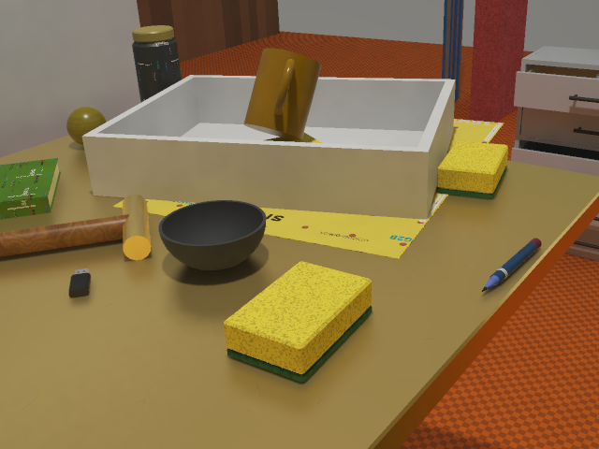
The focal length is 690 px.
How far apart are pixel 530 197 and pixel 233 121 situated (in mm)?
482

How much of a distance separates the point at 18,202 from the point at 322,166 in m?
0.349

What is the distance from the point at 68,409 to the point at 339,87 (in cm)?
64.3

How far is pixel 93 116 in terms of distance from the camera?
98.8 cm

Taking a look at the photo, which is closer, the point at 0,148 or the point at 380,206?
the point at 380,206

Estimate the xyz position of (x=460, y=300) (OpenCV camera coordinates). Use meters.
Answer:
(0.136, 0.064, 0.581)

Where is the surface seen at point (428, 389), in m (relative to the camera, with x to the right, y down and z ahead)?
(0.090, 0.116, 0.486)

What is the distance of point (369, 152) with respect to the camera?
2.338ft

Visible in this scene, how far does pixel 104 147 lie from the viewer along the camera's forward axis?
80.4 centimetres

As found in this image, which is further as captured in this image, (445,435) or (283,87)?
(445,435)

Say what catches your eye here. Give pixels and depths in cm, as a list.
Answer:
- sponge (299, 320): 51.0 cm
- hammer (87, 233): 70.2 cm
- ball (83, 123): 98.1 cm

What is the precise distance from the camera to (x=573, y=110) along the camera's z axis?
2.010 metres

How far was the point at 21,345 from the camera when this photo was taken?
556 millimetres

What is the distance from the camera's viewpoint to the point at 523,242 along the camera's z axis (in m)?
0.669

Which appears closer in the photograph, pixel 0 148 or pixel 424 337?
pixel 424 337

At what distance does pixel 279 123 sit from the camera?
802 millimetres

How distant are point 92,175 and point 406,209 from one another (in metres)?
0.376

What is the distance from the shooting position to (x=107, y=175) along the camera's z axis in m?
0.820
